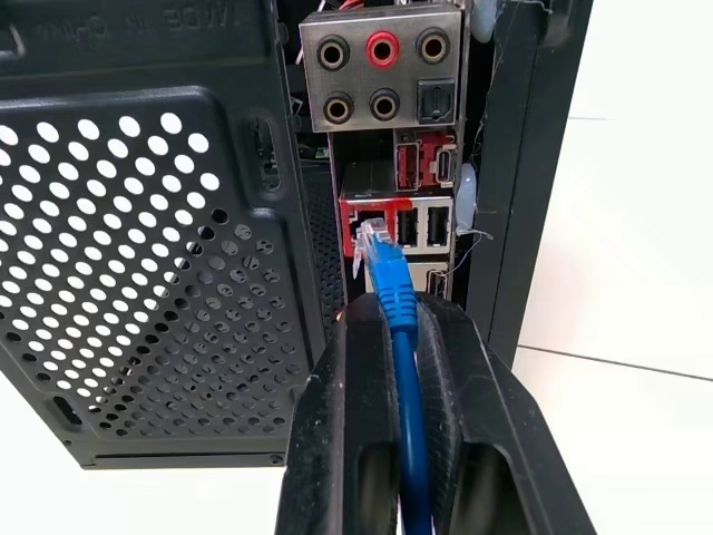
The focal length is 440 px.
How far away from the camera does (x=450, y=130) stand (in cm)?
11.1

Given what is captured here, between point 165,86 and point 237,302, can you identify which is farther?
point 237,302

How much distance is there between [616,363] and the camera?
0.756 feet

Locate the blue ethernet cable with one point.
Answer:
[400,334]

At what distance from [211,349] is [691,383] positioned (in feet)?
0.75

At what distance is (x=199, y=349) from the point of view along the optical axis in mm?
155

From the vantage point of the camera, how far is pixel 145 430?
18.3cm

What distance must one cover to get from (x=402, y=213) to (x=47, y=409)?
0.526 feet

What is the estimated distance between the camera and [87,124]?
0.356 ft

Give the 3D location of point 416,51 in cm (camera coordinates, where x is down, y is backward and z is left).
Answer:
(-4.9, -10.0, -1.5)

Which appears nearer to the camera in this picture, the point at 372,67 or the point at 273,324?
the point at 372,67

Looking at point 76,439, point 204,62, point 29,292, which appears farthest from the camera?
point 76,439

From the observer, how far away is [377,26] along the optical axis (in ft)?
0.32

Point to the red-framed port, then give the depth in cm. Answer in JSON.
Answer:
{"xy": [354, 215], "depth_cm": 12.2}

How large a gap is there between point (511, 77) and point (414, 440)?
0.09 meters

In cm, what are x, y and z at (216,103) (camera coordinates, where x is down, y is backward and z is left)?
(-4.0, -10.7, 3.3)

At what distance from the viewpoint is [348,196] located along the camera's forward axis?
0.12m

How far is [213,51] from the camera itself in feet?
0.33
